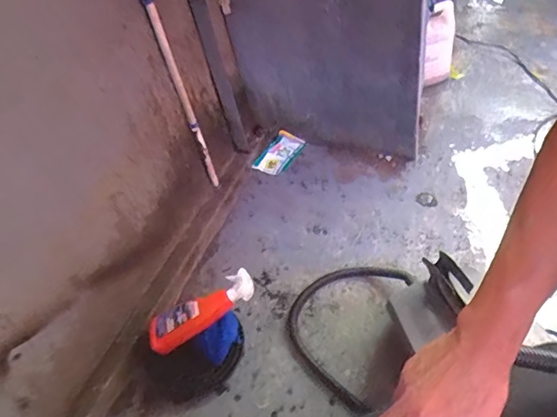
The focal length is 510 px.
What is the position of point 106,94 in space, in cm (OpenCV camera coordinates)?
(-36.3, -24.2, 109.7)

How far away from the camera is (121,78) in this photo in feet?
3.673

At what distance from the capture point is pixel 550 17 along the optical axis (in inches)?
77.31

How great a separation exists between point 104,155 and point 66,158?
125 mm

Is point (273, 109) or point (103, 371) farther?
point (273, 109)

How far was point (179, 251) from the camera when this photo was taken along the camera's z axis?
4.960ft

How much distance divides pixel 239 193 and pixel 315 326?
53.5 cm

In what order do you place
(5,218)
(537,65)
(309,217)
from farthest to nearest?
(537,65) → (309,217) → (5,218)

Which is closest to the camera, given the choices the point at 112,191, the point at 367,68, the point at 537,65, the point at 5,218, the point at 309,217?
the point at 5,218

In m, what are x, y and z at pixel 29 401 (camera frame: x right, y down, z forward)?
(-0.540, 0.420, 1.136)

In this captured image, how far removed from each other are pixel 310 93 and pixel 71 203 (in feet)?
2.767

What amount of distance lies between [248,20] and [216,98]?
23.8cm

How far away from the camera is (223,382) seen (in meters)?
1.291

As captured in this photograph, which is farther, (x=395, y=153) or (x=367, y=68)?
(x=395, y=153)

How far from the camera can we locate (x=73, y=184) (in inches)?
44.12

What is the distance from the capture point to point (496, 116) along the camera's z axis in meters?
1.716

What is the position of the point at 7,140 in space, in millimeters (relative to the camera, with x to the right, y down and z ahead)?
(-449, -113, 869)

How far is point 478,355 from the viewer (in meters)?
0.445

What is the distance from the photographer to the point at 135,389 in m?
1.325

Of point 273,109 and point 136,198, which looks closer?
point 136,198

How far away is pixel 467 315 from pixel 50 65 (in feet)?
2.624

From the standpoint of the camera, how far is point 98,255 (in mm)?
1255

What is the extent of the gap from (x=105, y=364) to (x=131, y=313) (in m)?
0.140
